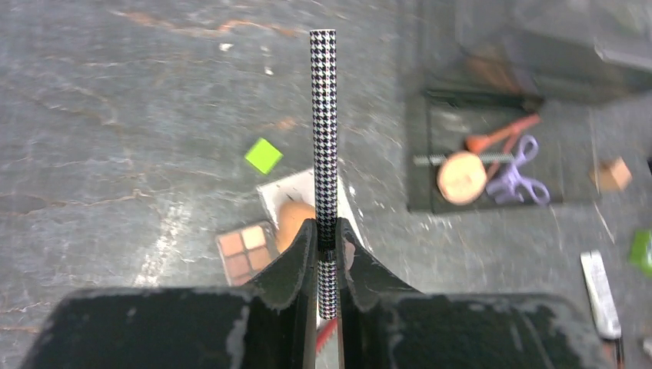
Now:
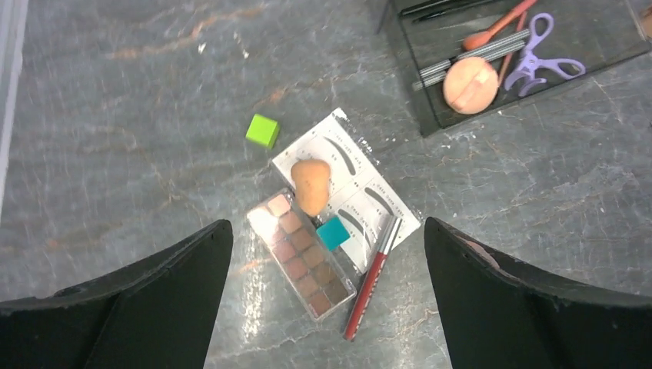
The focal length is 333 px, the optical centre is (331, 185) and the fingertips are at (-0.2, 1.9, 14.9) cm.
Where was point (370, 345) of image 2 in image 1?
out of view
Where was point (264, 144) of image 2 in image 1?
[261, 170]
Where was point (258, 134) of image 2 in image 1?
[259, 159]
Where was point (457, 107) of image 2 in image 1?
[445, 193]
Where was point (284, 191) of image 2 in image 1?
[263, 224]
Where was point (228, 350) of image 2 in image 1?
out of view
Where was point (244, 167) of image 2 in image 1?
[229, 185]
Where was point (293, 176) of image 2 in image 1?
[279, 213]
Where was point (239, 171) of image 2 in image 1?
[222, 188]
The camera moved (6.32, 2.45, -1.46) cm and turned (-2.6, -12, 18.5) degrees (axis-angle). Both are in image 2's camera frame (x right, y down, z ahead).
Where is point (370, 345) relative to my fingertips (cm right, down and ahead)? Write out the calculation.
Same point in image 1: out of view, so can't triangulate
Depth by eye: about 33.6 cm
Right of the camera: about 4.0 cm
Down from the camera: about 16.3 cm
From the fingertips = (right, down, depth) - fingertips = (4.0, 16.3, 33.6) - (-0.2, 1.9, 14.9) = (4.2, 14.4, 18.7) cm
Between the fingers? no
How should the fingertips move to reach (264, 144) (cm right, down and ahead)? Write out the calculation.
Same point in image 1: (261, 170)
Lens distortion: small
Corrected for the turn = (261, 170) rotated by (2.6, 12, -18.5) degrees = (327, 167)
Disparity in x = 327 - 264 = 63 px
Pixels from centre = 327 - 331 = -4 px
Depth = (focal length * move right - pixels from centre * move ahead) / disparity = (333 * 6.32 - (-4) * (-1.46)) / 63 = (2104.56 - 5.84) / 63 = 2098.72 / 63 = 33.3 cm
Right of the camera = (x - centre x) * depth / focal length = (264 - 331) * 33.3 / 333 = -6.7 cm
Down from the camera = (y - centre y) * depth / focal length = (144 - 185) * 33.3 / 333 = -4.1 cm
From the fingertips = (right, down, depth) - fingertips = (-6.7, -4.1, 33.3) - (-0.2, 1.9, 14.9) = (-6.5, -6.0, 18.4) cm
Between the fingers? no
